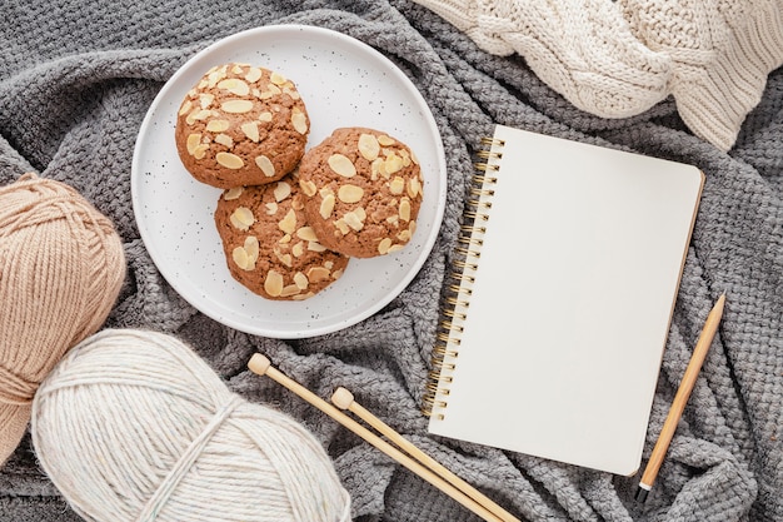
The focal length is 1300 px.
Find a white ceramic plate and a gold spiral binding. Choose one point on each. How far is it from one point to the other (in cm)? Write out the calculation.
White ceramic plate: pixel (329, 105), depth ≈ 88.3 cm
Gold spiral binding: pixel (462, 281), depth ≈ 89.4 cm
Difference across the image ≈ 14.9 cm
Depth difference = 89.4 - 88.3 = 1.1 cm
Total distance = sqrt(difference across the image^2 + depth difference^2) = sqrt(14.9^2 + 1.1^2) = 14.9 cm
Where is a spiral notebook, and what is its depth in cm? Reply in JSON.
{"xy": [562, 301], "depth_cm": 89.1}
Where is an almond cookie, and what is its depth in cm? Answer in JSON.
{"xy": [242, 127], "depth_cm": 82.1}
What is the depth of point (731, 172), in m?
0.88
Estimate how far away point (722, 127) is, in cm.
88.2
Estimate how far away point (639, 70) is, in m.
0.85
